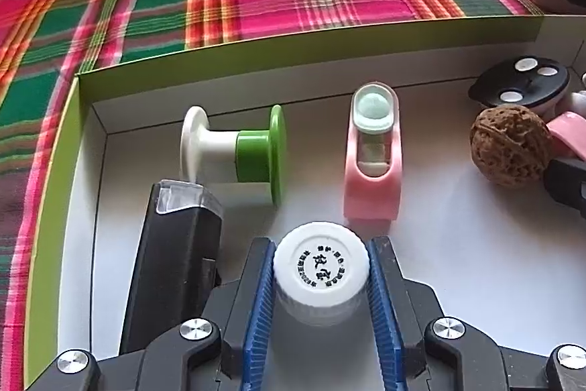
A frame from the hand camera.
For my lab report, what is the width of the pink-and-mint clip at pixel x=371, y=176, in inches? Just about 0.7 inches.
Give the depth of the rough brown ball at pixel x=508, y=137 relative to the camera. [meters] It's about 0.131 meters away.
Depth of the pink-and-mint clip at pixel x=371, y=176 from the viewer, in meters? Roughly 0.129 meters from the viewpoint.
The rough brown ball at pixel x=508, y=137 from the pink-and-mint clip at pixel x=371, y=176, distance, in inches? It's about 2.0 inches.
